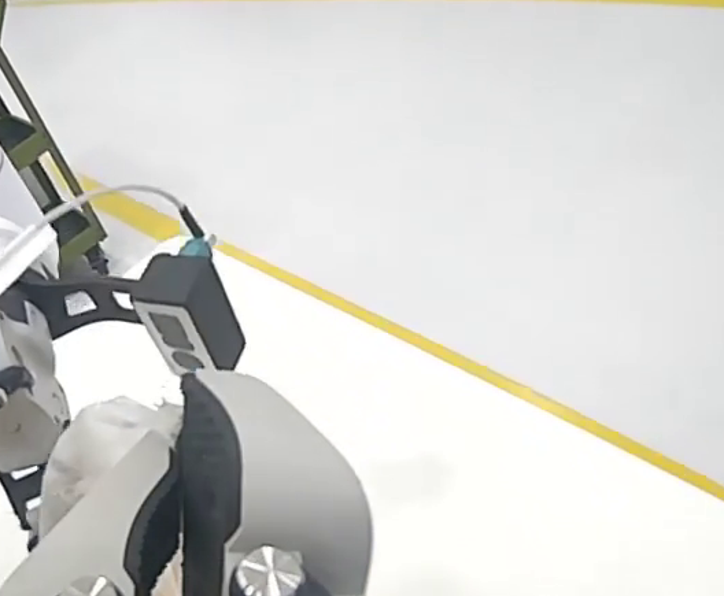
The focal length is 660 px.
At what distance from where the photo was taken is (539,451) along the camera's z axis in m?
0.468

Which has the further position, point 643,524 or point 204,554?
point 643,524

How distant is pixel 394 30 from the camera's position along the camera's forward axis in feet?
8.492

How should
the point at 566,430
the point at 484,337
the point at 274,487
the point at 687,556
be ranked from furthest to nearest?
1. the point at 484,337
2. the point at 566,430
3. the point at 687,556
4. the point at 274,487

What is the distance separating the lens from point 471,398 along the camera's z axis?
510 millimetres

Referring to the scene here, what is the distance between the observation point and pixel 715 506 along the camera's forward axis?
0.419m

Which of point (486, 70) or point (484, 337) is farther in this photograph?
point (486, 70)

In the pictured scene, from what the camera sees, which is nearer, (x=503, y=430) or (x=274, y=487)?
(x=274, y=487)

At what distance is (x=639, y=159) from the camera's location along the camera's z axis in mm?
1709

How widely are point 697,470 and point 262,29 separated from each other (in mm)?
2519

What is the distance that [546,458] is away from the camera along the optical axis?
18.21 inches

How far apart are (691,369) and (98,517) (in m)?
1.304

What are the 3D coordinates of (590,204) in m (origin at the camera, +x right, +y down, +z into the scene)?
(0.478, -0.188, 1.633)

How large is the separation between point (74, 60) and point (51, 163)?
6.629 feet

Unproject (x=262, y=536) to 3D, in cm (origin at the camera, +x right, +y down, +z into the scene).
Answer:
(-1.5, 3.5, 9.2)

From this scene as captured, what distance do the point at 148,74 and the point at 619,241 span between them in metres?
2.282

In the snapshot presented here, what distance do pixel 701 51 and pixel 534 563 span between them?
1.879 metres

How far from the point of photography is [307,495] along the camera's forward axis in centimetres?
9.8

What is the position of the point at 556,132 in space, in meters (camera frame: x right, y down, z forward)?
(0.458, -0.394, 1.872)

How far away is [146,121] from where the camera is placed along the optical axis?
8.793 ft

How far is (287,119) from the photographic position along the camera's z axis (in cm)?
233.0

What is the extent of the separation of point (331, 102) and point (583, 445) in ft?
6.636

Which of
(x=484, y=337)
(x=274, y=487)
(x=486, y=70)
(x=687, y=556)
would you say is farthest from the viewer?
(x=486, y=70)
